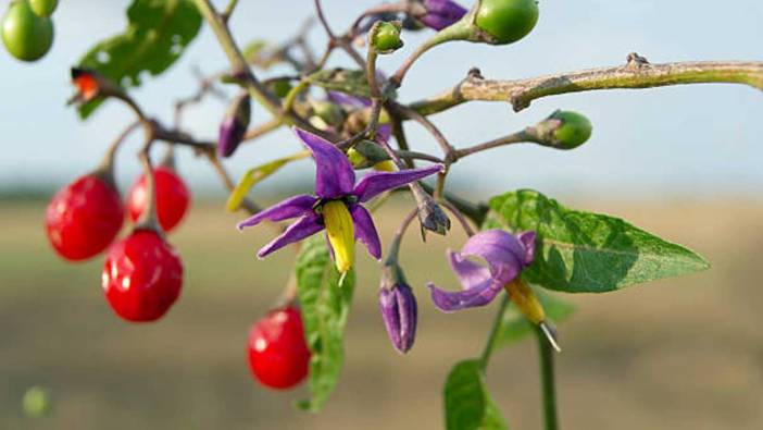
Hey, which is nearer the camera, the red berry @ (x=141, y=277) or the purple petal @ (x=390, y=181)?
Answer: the purple petal
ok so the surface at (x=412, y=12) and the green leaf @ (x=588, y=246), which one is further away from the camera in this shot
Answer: the surface at (x=412, y=12)
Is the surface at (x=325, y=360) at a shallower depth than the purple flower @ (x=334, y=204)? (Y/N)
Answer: N
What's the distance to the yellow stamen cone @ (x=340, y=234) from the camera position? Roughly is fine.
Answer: 5 inches
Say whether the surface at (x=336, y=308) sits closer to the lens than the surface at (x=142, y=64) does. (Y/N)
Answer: Y
